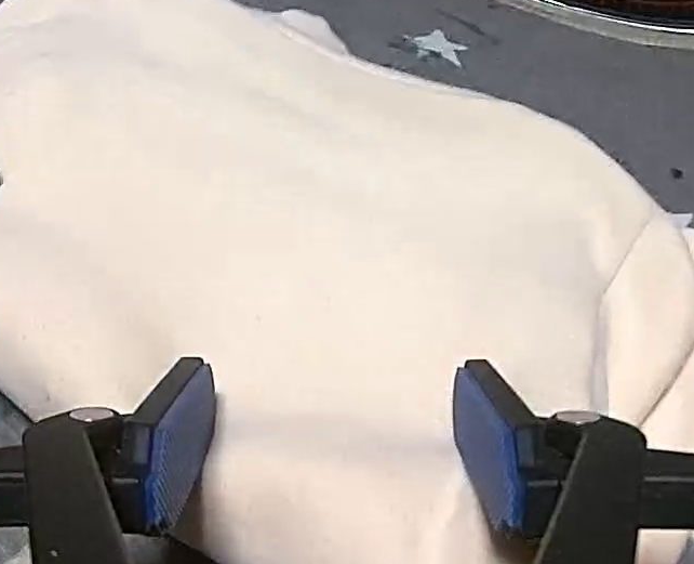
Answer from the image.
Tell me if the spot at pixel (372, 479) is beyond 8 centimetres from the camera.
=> Yes
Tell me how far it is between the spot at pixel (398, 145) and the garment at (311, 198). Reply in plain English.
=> A string stretched from the spot at pixel (398, 145) to the garment at (311, 198) would measure 3.5 centimetres.
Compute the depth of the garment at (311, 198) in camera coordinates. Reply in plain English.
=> The camera sees the garment at (311, 198) at a depth of 21.0 centimetres.
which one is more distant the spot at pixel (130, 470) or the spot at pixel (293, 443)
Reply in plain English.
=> Measured from the camera, the farther of the spot at pixel (130, 470) and the spot at pixel (293, 443) is the spot at pixel (293, 443).
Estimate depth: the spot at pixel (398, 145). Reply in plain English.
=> Along the camera's viewing axis, the spot at pixel (398, 145) is 22.8 centimetres out.
